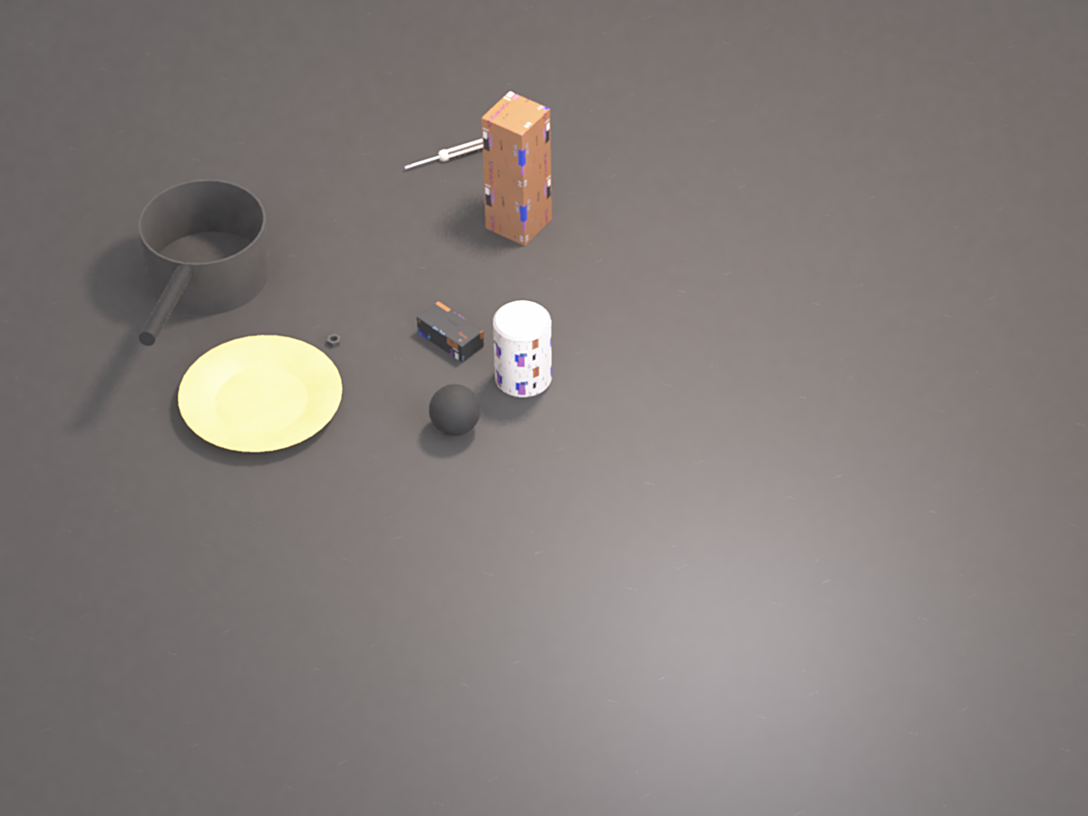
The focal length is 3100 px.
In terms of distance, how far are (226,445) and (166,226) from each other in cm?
41.2

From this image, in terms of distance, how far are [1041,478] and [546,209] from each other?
794mm

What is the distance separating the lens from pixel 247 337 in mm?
4099

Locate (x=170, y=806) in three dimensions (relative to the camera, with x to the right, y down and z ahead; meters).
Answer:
(-0.431, 0.461, 3.583)

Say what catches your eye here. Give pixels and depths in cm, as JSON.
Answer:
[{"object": "box", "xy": [450, 332], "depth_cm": 408.3}]

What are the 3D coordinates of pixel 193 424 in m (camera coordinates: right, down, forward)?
(-0.451, 0.022, 3.990)

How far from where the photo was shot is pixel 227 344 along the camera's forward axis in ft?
13.42

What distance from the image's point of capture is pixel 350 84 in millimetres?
4490

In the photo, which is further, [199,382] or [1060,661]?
[199,382]

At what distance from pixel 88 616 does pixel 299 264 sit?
667 millimetres

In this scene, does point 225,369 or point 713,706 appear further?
point 225,369

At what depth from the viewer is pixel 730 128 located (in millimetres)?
4410

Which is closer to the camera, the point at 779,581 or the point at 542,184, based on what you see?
the point at 779,581

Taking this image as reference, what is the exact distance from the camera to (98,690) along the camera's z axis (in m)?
3.71

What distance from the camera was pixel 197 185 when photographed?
420.8 centimetres

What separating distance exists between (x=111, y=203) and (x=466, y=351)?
1.945ft

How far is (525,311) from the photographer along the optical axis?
3.99 m

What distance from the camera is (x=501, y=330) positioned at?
3.97 m
